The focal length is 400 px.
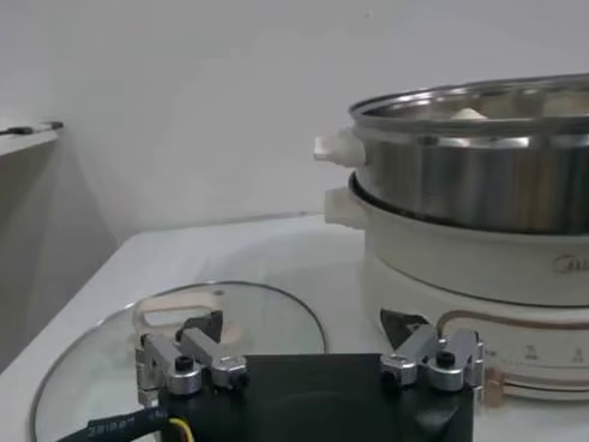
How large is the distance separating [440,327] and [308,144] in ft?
1.452

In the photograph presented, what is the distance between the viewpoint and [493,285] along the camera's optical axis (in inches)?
11.18

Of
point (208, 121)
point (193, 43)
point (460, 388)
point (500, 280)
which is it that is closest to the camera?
point (460, 388)

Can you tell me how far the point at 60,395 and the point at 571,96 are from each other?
603 millimetres

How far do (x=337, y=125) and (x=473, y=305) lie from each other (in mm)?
449

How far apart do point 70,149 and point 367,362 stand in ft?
2.314

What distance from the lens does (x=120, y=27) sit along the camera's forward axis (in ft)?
2.039

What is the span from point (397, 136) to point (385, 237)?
0.089 m

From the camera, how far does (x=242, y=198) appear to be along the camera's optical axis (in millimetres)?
728

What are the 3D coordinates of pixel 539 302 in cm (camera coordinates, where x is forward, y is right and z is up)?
(27.6, 16.9, -5.6)

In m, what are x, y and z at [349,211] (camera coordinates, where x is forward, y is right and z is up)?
(0.368, 0.051, 0.008)

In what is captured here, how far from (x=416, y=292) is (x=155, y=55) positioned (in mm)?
559

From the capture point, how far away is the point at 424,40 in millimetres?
627

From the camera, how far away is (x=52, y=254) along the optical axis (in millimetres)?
763

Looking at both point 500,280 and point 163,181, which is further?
point 163,181

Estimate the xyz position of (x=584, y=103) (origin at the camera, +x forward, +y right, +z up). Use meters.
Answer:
(0.420, 0.304, 0.122)

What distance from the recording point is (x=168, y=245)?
675mm

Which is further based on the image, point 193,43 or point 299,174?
point 299,174

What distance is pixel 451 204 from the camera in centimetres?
27.5

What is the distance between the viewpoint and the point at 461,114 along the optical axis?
422 millimetres

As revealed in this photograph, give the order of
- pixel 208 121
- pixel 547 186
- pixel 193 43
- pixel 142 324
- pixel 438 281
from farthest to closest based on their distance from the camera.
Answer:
pixel 208 121, pixel 193 43, pixel 142 324, pixel 438 281, pixel 547 186

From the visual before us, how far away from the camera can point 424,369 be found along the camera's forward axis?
0.159m

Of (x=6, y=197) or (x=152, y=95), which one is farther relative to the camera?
(x=6, y=197)
